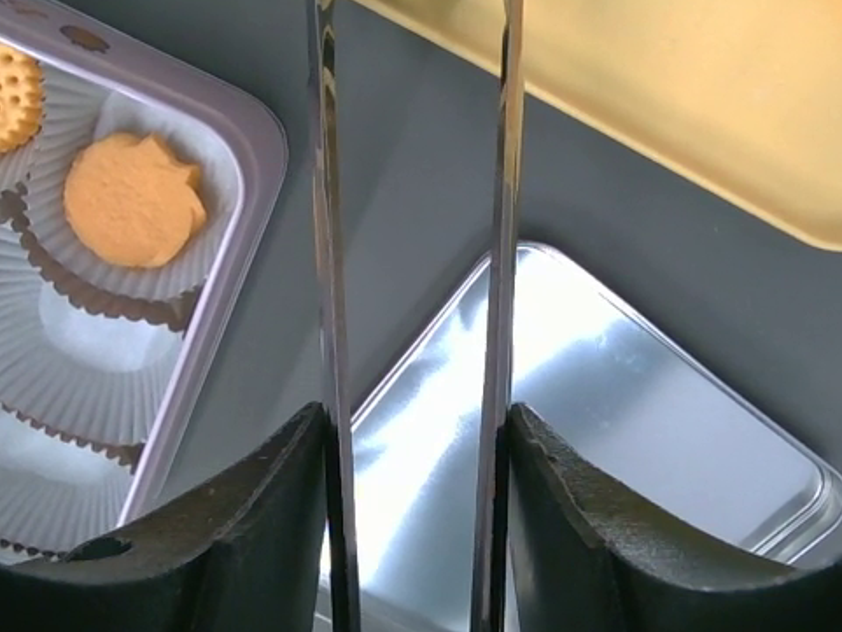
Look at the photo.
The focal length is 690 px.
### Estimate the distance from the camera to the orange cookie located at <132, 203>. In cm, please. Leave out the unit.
21.4

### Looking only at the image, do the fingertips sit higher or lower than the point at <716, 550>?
higher

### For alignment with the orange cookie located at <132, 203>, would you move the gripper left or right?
left

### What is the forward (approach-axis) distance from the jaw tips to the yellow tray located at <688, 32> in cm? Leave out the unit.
12.8

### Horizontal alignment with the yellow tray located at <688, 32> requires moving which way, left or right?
right

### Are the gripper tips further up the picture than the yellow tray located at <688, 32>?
no

